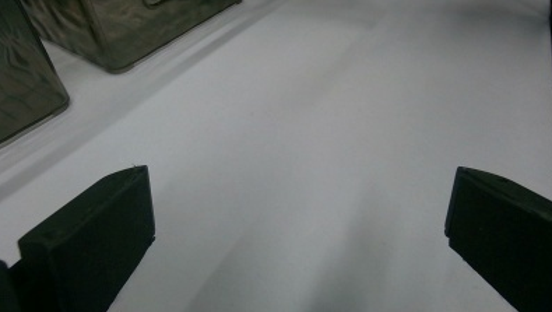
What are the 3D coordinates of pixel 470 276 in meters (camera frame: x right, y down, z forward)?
(0.080, 0.050, 0.125)

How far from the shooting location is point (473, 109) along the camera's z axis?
0.649 feet

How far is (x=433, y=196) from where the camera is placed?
0.494 ft

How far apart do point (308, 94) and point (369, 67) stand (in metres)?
0.060

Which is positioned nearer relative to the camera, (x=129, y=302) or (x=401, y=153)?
(x=129, y=302)

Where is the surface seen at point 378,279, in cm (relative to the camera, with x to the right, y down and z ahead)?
(4.1, 5.0, 12.2)

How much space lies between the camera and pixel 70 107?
17.4cm

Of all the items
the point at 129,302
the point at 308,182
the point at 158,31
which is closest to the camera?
the point at 129,302

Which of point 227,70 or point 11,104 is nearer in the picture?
point 11,104

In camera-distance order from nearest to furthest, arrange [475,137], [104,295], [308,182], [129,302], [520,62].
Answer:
[104,295] → [129,302] → [308,182] → [475,137] → [520,62]

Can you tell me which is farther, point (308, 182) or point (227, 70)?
point (227, 70)

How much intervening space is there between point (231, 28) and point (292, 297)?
0.681 ft

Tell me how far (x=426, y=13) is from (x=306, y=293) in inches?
11.42

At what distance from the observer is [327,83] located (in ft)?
0.673

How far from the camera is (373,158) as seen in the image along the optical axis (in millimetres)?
164

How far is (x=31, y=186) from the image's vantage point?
5.46 inches

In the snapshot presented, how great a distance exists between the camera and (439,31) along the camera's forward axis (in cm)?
26.7

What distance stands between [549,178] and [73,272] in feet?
0.709

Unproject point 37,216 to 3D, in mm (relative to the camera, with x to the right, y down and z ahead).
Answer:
(-104, 26, 129)

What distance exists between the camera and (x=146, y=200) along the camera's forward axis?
86 millimetres

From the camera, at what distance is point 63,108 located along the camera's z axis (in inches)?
6.75

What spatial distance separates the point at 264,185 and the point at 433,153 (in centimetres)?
9.7

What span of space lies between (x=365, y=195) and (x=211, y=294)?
0.083 metres
